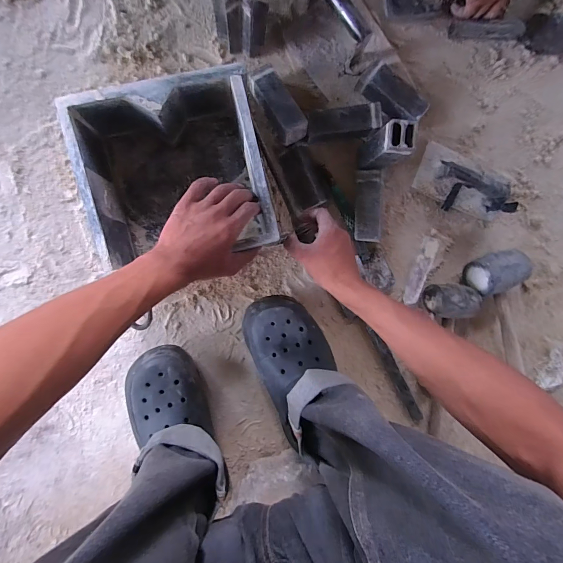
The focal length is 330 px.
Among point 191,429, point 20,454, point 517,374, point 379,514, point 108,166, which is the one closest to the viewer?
point 379,514

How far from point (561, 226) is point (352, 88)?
488mm

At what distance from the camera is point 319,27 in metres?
0.540

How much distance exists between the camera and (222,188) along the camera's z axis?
40.4 cm

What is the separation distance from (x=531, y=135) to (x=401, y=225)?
298 millimetres

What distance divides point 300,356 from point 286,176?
11.61 inches

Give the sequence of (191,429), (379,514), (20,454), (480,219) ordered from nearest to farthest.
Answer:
(379,514) → (191,429) → (20,454) → (480,219)

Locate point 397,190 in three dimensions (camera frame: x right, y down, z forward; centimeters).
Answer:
(20.5, -16.1, 58.4)

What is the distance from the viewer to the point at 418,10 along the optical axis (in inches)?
21.60

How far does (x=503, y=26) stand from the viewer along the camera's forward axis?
54.8 cm

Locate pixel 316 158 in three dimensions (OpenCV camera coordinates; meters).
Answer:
(0.061, -0.213, 0.569)

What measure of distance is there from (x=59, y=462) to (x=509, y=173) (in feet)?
3.074

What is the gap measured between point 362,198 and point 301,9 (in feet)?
1.058

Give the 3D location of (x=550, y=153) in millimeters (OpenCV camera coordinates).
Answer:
(499, -238, 619)

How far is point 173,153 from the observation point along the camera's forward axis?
20.43 inches

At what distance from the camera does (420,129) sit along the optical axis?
1.881 ft

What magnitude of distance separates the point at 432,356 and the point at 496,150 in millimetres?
480

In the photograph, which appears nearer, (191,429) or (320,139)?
(191,429)

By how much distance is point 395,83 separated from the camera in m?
0.512

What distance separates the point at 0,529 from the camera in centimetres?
52.6

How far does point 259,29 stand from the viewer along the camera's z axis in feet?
1.601

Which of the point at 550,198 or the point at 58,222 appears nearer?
the point at 58,222

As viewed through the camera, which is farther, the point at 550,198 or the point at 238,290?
the point at 550,198
